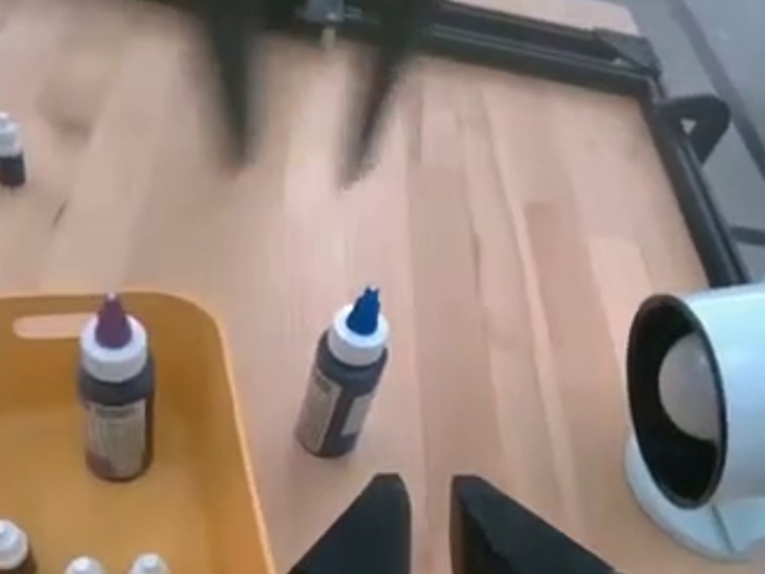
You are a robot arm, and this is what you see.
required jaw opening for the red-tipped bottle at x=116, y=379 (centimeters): 3
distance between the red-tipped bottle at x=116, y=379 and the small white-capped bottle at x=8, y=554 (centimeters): 9
